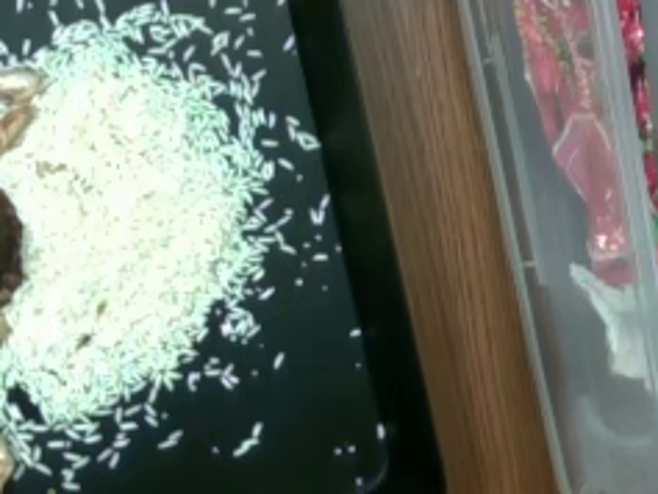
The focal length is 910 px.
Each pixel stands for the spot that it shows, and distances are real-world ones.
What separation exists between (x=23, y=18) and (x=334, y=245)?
14.1cm

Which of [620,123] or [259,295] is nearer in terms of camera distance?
[620,123]

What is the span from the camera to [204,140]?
1.114 ft

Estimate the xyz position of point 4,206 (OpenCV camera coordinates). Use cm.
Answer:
(-11.3, -1.4, 32.2)

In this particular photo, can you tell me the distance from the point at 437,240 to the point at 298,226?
0.06 m

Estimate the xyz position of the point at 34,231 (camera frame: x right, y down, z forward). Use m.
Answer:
(-0.104, -0.006, 0.327)

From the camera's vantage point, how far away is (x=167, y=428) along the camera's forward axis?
34.5 cm

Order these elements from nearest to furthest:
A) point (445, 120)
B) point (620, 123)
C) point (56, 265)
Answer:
point (620, 123) < point (56, 265) < point (445, 120)

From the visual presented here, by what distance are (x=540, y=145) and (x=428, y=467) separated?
0.446 ft

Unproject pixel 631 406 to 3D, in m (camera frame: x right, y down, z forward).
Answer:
(0.113, 0.059, 0.333)

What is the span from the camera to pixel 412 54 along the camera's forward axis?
0.36m

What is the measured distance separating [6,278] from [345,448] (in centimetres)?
14.3

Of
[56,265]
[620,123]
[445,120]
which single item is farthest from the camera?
[445,120]

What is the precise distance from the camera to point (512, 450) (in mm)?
378

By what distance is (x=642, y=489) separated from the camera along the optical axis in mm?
334

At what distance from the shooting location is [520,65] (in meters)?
0.36

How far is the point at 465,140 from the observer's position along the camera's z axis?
1.198 feet

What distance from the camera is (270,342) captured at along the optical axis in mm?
351

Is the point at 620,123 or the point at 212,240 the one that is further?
the point at 212,240

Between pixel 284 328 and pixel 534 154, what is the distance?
123 mm

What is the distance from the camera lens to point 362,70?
35.5cm

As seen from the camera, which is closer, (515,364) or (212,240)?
(212,240)

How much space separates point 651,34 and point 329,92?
148mm
